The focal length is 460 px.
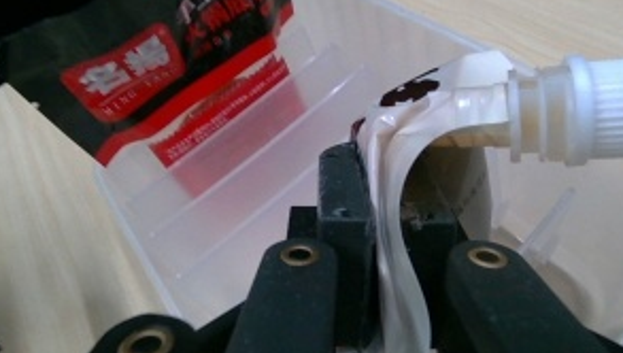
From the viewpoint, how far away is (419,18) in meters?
0.179

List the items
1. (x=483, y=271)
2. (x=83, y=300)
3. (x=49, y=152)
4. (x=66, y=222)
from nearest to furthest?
1. (x=483, y=271)
2. (x=83, y=300)
3. (x=66, y=222)
4. (x=49, y=152)

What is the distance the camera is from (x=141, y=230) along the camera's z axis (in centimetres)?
21.6

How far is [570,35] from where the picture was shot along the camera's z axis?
273 mm

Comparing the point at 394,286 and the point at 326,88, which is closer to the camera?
the point at 394,286

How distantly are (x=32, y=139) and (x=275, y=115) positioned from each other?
0.238 meters

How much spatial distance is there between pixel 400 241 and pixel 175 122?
149 mm

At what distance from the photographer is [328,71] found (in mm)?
232

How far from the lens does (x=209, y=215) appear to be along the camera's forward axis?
0.651 feet

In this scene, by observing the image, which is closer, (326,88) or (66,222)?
(326,88)

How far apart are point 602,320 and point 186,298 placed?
0.550ft

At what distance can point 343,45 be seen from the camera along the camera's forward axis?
9.08 inches

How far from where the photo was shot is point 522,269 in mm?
66

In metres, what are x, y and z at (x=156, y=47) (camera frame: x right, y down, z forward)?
(-0.059, -0.049, 0.174)

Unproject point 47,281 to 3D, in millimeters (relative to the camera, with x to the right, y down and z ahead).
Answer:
(-153, 61, 275)

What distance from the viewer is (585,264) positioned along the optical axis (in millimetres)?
191

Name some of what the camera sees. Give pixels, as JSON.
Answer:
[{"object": "spouted pouch", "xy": [466, 115]}]

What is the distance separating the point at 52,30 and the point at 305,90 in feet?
0.381
